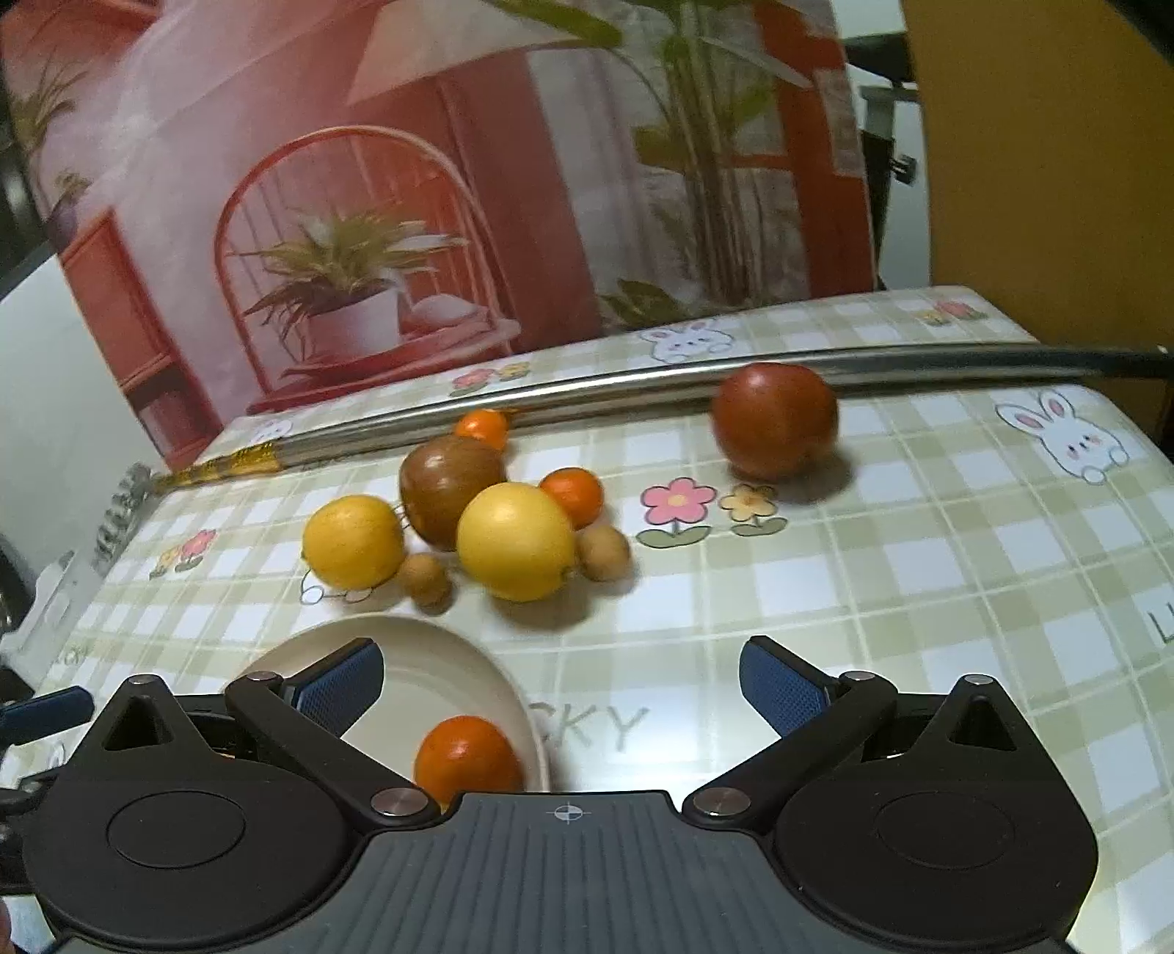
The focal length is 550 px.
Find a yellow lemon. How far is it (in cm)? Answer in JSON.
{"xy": [515, 538], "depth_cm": 25.0}
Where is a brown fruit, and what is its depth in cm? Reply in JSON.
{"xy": [776, 415], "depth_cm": 26.1}
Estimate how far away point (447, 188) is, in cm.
58.7
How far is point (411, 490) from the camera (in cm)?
29.5
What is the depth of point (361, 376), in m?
0.761
